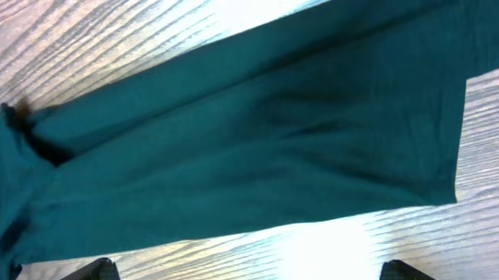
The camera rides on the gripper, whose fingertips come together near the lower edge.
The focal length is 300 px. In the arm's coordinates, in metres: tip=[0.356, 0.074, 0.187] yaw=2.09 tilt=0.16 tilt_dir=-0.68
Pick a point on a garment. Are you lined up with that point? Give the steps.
Garment: pixel (291, 126)
Going straight down, the gripper lands at: (283, 103)
Offset right in the picture: about 0.008 m
Offset up in the picture: about -0.020 m
Picture right, in the arm's axes = (cos(yaw), sin(yaw)) = (cos(2.09), sin(2.09)) = (-0.496, 0.868)
Picture up, in the arm's axes = (-sin(yaw), cos(yaw)) = (-0.868, -0.496)
Move = offset right * picture right + offset up * picture up = 0.008 * (-0.496, 0.868) + (-0.020) * (-0.868, -0.496) = (0.013, 0.017) m
Target = tip + move = (0.356, 0.074) + (0.013, 0.017) = (0.369, 0.091) m
Length of the move = sqrt(0.013^2 + 0.017^2) = 0.021 m
Lined up (within 0.02 m)? 0.021 >= 0.02, so no
